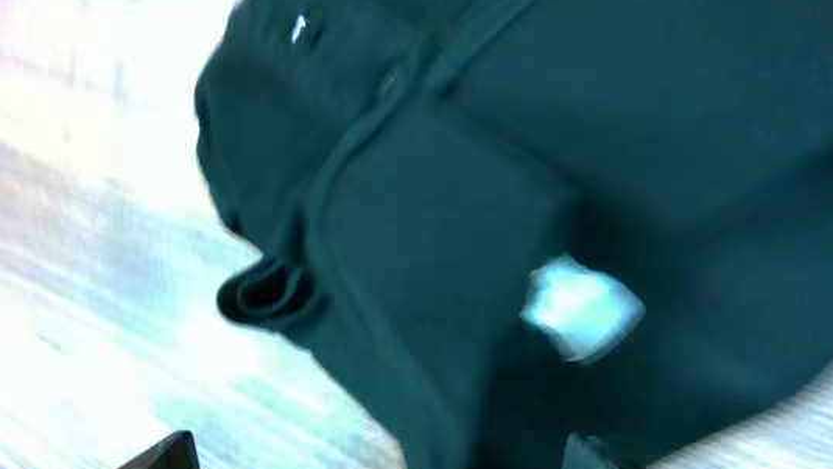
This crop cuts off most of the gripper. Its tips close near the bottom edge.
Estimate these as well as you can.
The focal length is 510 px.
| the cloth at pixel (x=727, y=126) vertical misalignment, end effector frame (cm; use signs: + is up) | 4.7 |
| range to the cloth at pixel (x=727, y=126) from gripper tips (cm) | 15.2 |
